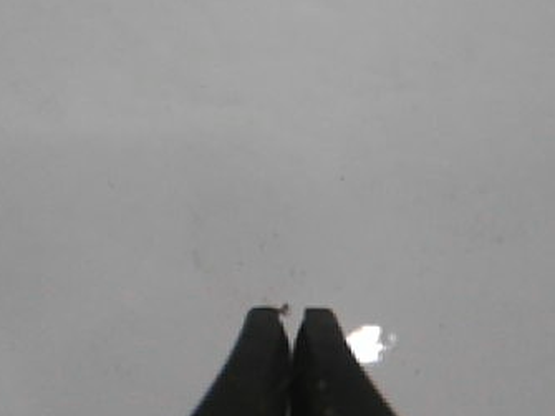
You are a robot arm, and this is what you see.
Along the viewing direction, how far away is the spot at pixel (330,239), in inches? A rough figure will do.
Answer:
Maybe 7 inches.
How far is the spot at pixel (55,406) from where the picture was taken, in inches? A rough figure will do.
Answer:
Estimated at 7 inches.
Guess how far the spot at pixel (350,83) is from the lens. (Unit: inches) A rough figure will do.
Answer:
Depth: 7 inches.
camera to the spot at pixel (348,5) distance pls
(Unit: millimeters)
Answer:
Its depth is about 179 millimeters.
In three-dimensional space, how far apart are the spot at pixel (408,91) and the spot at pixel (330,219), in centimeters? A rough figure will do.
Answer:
Best guess: 3 centimeters.
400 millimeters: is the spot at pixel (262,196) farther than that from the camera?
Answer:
No
